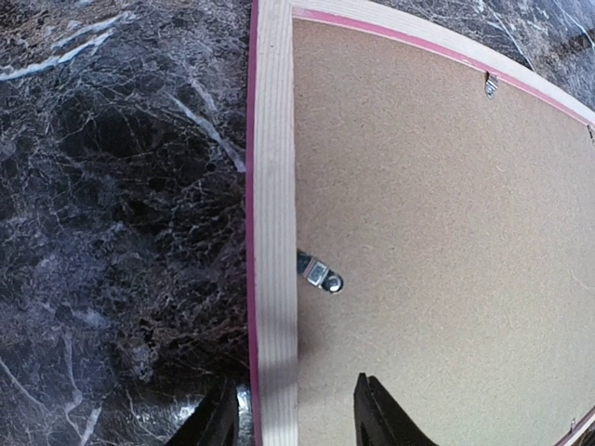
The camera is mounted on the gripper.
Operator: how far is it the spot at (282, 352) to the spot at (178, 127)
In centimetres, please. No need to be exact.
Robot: 9 centimetres
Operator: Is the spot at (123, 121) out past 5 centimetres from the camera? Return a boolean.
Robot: true
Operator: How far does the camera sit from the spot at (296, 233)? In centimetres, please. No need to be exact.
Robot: 12 centimetres
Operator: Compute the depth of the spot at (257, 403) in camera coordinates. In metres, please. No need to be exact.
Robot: 0.11 metres
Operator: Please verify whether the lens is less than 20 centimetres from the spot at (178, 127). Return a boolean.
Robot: true
